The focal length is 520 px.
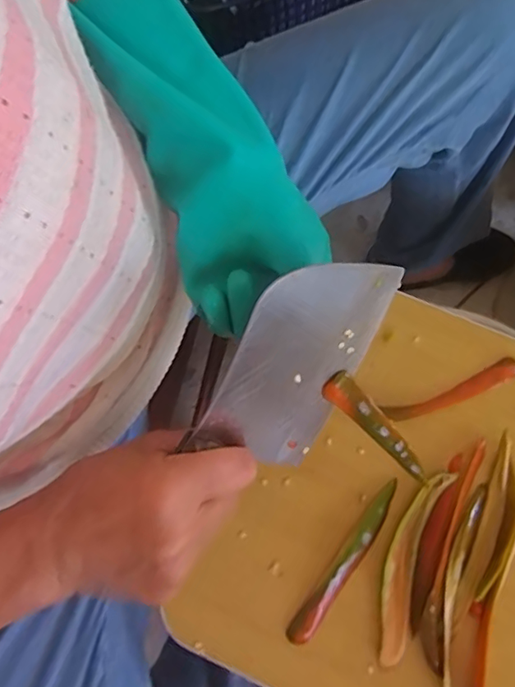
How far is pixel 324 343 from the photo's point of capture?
29.3 cm

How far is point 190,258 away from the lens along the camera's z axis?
0.306 m

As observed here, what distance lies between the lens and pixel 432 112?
15.11 inches

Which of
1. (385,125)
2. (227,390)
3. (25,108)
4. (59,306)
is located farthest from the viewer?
(385,125)

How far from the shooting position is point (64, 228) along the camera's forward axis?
0.224 meters

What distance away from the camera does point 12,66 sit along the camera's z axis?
0.189 m

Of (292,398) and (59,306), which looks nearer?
(59,306)

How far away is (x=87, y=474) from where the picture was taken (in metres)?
0.300

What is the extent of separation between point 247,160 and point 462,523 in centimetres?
29.9

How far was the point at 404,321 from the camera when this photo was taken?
1.387 feet

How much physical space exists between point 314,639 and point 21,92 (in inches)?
15.01

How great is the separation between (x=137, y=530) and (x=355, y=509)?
18.5cm

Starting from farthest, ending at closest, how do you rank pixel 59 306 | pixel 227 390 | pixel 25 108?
pixel 227 390 > pixel 59 306 > pixel 25 108

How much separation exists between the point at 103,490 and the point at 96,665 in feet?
0.570

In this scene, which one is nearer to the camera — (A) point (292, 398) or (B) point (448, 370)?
(A) point (292, 398)

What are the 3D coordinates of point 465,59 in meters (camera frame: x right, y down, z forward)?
(0.161, -0.219, 0.354)

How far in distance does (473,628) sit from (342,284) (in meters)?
0.277

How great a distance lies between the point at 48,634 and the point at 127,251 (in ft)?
0.865

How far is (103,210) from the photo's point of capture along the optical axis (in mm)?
250

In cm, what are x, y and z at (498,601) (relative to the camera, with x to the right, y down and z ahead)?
(17.2, 17.6, 38.3)

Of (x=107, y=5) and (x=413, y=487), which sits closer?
(x=107, y=5)

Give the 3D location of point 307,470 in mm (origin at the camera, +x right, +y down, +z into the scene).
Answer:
(42, 91, 416)

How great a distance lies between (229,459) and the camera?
0.296 metres
